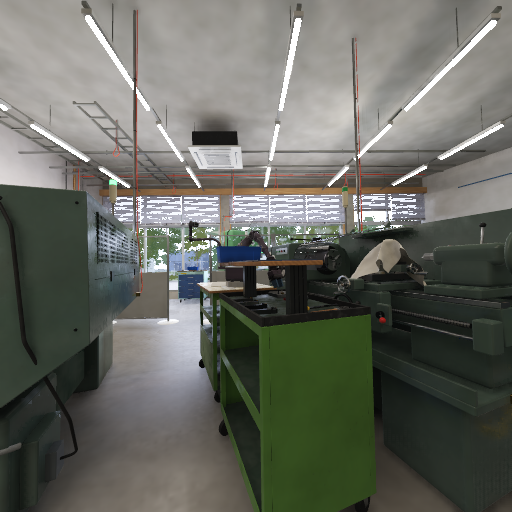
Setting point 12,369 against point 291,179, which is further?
point 291,179

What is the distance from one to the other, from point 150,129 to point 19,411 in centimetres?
491.6

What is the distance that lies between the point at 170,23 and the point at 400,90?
11.155 ft

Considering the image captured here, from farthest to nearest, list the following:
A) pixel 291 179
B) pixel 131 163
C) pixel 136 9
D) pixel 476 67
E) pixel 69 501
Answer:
pixel 291 179 > pixel 131 163 > pixel 476 67 > pixel 136 9 > pixel 69 501

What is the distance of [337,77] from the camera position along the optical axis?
333.6 centimetres

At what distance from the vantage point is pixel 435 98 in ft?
12.47

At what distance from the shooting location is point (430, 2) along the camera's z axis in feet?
7.83

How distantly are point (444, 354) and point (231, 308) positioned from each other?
3.581 feet

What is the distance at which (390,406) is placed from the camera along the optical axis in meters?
1.27

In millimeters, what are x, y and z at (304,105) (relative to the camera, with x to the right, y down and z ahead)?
(830, -2576, 3918)

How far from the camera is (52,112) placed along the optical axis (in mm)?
3993

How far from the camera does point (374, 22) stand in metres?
2.58

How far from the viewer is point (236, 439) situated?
1187mm

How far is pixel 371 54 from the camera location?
2.98m

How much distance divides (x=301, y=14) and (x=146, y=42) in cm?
193.8

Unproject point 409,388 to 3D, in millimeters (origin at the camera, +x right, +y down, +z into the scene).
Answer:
(781, 675, 1166)

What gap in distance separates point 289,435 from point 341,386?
262 millimetres

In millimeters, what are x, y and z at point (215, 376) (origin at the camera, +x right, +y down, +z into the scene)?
(-302, 897, 1705)

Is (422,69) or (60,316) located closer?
(60,316)

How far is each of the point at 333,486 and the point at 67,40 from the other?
15.284ft

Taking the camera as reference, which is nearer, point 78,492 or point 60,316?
point 60,316

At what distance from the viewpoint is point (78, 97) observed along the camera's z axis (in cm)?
364.9

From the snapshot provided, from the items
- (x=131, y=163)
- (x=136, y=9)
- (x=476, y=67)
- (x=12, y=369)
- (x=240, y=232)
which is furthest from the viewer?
(x=131, y=163)
